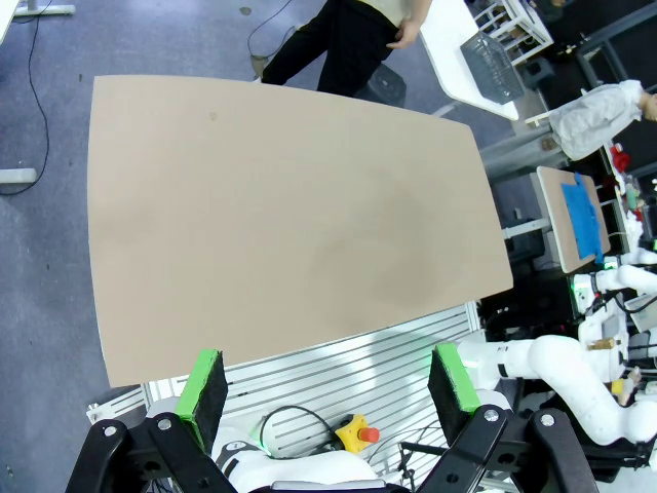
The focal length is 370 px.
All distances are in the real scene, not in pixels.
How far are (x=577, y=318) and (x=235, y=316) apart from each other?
191.2 centimetres

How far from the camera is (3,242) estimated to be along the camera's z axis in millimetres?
1070

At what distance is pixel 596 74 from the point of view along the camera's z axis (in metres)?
3.486

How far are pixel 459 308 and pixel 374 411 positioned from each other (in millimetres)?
476

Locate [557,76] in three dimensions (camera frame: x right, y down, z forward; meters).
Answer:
(3.110, -2.375, 3.921)

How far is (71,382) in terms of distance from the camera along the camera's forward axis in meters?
1.117

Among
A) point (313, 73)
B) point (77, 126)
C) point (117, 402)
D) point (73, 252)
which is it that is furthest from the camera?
point (313, 73)

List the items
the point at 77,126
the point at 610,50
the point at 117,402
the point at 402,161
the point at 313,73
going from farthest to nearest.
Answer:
1. the point at 610,50
2. the point at 313,73
3. the point at 77,126
4. the point at 117,402
5. the point at 402,161

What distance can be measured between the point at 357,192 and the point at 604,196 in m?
3.980

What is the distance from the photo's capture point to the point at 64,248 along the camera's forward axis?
1.214m

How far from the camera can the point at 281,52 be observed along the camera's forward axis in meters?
1.492

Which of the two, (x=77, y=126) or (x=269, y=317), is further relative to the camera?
(x=77, y=126)

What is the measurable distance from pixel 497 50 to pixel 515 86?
7.29 inches

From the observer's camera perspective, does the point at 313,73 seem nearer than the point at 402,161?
No

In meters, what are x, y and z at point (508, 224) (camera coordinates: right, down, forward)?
(1.518, -0.241, 2.848)

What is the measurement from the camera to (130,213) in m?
0.593

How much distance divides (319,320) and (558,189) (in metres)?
1.856

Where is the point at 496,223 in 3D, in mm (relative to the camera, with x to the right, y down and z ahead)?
(579, -102, 1179)

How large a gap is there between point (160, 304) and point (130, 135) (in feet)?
1.066

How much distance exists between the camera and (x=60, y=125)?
1270 millimetres

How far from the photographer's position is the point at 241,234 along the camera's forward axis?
0.698 meters

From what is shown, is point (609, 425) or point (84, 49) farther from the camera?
point (84, 49)

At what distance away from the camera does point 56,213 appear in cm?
122.0
